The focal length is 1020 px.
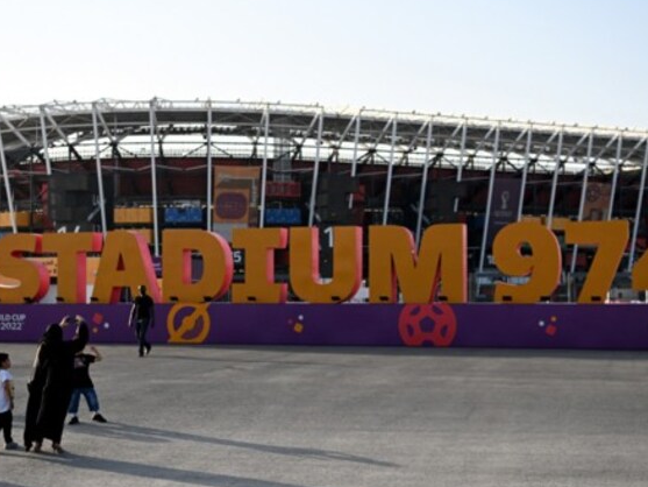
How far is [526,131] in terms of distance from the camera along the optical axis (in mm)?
74011

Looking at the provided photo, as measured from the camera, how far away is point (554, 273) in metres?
29.6

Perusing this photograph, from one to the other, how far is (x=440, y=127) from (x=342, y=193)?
8.69m

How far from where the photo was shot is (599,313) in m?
28.8

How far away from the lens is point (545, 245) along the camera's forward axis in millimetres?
29931

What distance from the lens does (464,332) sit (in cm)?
2997

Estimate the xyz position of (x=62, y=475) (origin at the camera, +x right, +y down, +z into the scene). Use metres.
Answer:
(-2.87, 2.54, 11.29)

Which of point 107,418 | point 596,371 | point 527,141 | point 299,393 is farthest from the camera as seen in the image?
point 527,141

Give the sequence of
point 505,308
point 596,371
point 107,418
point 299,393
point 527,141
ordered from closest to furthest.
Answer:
1. point 107,418
2. point 299,393
3. point 596,371
4. point 505,308
5. point 527,141

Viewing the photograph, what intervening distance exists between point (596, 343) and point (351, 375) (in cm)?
1023

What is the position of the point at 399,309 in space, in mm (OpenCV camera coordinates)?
(2273, 1975, 30585)

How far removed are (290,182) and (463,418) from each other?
61.1 m

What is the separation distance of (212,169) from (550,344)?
48256 mm

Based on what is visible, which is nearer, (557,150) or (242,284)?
(242,284)

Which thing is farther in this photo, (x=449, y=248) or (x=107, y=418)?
(x=449, y=248)

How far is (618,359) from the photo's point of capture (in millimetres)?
25126

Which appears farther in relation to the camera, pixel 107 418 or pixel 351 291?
pixel 351 291

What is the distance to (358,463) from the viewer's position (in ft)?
38.5

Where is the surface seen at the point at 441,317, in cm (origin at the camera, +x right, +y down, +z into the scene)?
(348, 219, 3011)

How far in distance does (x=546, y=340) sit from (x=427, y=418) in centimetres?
1495

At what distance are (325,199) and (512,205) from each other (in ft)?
48.6

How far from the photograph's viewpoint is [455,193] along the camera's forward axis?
250ft

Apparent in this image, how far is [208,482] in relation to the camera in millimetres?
10757
